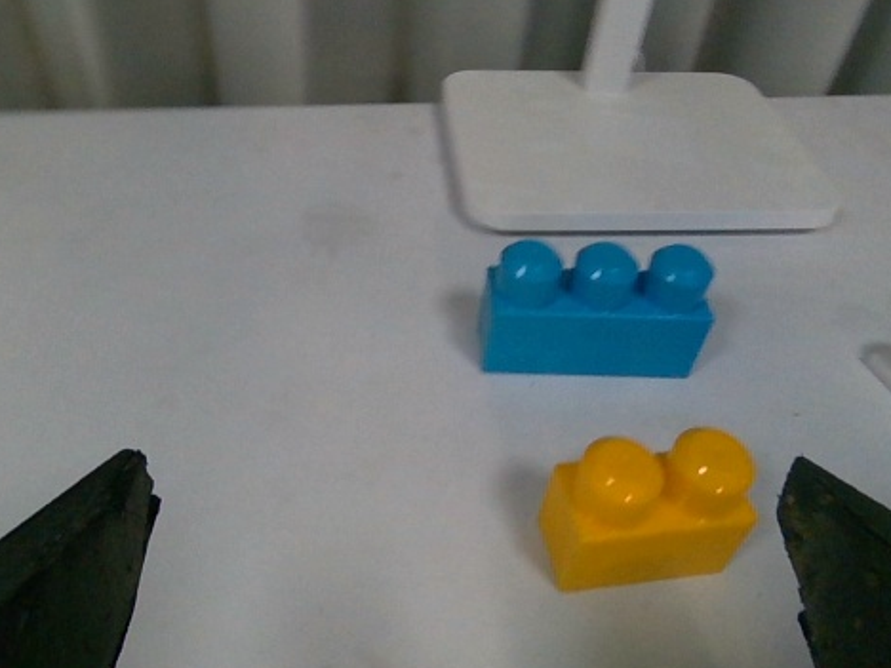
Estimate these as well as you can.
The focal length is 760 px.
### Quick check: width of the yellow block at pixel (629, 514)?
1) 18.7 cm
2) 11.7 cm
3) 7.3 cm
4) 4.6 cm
3

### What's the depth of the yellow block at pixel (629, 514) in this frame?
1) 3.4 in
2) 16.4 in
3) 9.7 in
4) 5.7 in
3

